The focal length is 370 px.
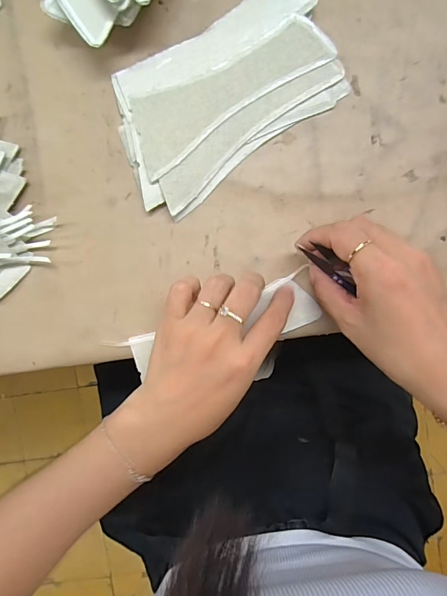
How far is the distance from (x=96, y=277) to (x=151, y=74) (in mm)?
162

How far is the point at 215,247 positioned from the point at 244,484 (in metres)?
0.23

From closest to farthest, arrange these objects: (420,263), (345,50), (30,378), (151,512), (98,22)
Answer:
(420,263) → (98,22) → (345,50) → (151,512) → (30,378)

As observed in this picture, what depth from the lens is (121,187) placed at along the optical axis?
298 mm

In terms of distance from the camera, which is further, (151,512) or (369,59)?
(151,512)

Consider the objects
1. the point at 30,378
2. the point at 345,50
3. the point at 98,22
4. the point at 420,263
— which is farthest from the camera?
the point at 30,378

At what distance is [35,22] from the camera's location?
0.929 feet

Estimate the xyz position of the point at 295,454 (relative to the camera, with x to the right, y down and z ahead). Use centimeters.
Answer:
(6.9, 15.2, 36.2)

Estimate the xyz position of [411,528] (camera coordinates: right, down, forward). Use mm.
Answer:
(178, 219, 354)

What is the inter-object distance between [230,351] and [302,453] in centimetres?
18.2

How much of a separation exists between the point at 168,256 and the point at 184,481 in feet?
0.76

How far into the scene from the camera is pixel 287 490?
0.34 metres

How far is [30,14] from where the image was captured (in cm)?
28.3

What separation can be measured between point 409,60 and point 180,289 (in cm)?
24.6

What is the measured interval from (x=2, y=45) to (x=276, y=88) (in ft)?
0.69

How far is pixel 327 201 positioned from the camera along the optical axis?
0.966 feet

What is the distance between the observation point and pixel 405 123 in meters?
0.29

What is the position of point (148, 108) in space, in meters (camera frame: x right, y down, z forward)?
(-0.056, -0.143, 0.282)

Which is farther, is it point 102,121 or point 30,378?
point 30,378

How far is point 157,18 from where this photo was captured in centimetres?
28.5

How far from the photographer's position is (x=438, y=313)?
228 mm

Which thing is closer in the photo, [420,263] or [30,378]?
[420,263]

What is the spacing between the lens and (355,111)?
0.29 meters
